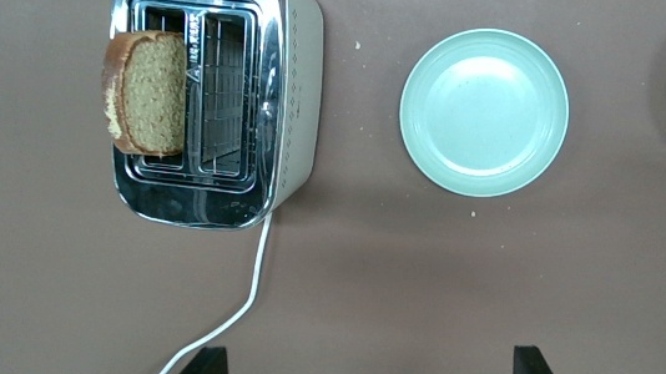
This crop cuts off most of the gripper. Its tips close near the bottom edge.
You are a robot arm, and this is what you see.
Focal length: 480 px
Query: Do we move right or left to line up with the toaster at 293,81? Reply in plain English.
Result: Relative to the gripper, the toaster at 293,81 is on the left.
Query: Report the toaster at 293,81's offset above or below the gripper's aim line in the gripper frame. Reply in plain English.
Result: The up/down move of the end effector in its own frame that lines it up with the toaster at 293,81 is 122 millimetres up.
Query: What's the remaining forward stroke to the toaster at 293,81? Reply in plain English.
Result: Measured along the approach axis, the fingertips are short of the toaster at 293,81 by 298 millimetres.
